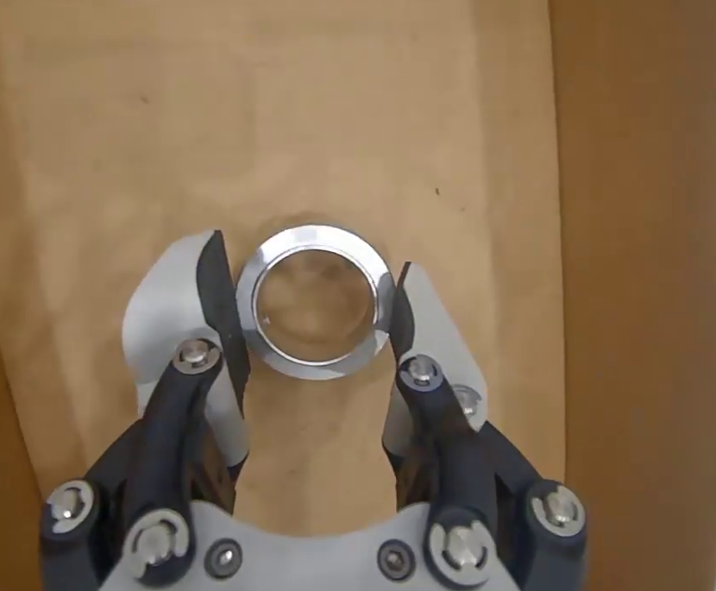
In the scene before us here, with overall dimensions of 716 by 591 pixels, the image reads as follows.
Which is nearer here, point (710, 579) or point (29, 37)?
point (29, 37)

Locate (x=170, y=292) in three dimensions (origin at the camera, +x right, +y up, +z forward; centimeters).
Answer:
(-4.9, 0.0, 10.2)

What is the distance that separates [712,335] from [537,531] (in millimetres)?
102

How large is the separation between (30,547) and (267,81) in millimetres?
177

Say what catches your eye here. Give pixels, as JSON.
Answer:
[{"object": "metal ring", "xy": [311, 237]}]

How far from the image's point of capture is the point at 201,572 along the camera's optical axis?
5.6 centimetres

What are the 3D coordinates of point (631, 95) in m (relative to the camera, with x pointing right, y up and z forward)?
(0.089, 0.065, 0.142)

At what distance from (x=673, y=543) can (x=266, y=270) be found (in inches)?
6.65

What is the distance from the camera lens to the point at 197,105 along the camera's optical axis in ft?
0.407

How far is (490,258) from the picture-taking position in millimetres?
169

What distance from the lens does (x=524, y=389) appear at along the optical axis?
0.614 ft

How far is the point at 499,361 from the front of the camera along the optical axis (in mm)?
180

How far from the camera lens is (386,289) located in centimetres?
14.0

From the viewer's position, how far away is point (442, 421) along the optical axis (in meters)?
0.086

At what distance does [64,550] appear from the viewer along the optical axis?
0.193 feet

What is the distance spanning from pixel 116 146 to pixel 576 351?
0.192 meters

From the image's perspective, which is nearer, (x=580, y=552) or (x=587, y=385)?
(x=580, y=552)

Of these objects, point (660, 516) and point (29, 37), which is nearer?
point (29, 37)
